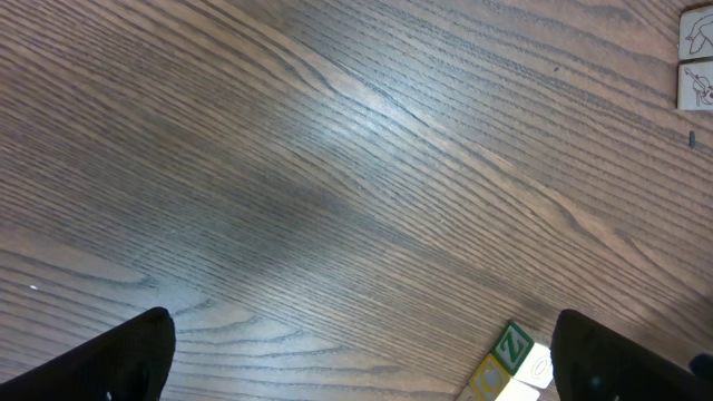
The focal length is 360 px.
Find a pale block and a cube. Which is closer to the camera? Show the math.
Pale block: pixel (696, 71), depth: about 23.3 cm
Cube: pixel (488, 383), depth: about 26.2 cm
Comparison: 23.3 < 26.2
Closer: pale block
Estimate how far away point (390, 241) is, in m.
0.24
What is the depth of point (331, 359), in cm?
25.3
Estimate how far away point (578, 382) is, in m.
0.08
